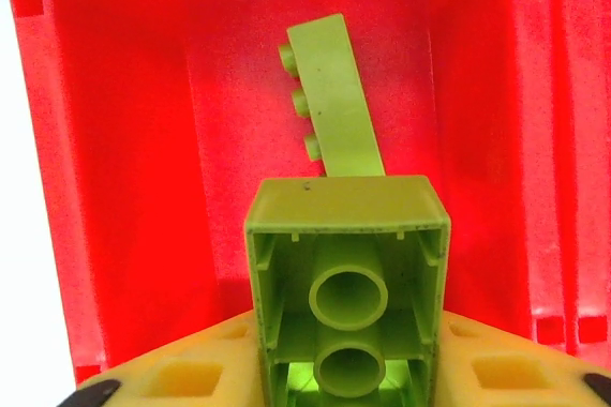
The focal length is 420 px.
### Distance, please: fingertips to the flat green lego.
[A] 7.5 cm
[B] 3.6 cm
[C] 15.6 cm
[A] 7.5 cm

